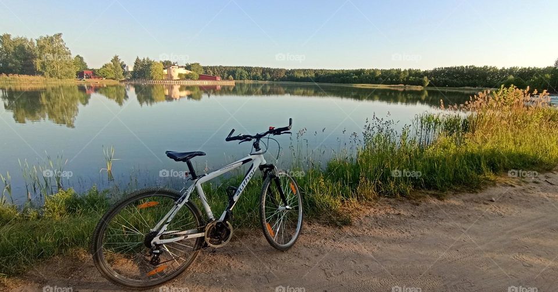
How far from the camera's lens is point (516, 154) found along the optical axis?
5.62 metres

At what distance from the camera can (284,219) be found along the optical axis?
3.29 metres

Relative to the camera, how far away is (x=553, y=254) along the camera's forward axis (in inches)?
107

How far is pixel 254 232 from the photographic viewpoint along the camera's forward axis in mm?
3129

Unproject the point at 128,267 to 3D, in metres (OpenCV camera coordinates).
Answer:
(-1.36, 1.09, 2.45)

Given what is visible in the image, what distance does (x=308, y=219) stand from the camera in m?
3.48

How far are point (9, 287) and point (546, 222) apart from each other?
562 cm

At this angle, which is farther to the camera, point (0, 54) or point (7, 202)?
point (0, 54)

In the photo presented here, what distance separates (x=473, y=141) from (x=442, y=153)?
178 centimetres

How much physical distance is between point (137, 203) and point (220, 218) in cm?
73

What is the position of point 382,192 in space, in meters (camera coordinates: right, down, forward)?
(1.65, 0.74, 4.32)

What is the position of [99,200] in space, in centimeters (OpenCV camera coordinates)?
(-319, 97, 483)

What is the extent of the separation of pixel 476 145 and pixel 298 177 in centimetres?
450

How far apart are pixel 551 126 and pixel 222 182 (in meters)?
9.38

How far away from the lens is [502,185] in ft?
15.0

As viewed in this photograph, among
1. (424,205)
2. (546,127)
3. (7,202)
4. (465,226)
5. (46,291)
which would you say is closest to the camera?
(46,291)

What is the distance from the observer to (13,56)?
2496 inches

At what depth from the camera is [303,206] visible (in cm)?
374

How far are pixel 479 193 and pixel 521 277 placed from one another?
7.19 feet

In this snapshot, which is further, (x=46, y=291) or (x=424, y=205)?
(x=424, y=205)

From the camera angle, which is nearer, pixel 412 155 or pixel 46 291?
pixel 46 291

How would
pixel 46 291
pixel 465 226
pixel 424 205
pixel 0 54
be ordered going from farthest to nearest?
pixel 0 54 > pixel 424 205 > pixel 465 226 > pixel 46 291

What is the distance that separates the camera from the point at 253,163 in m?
2.77
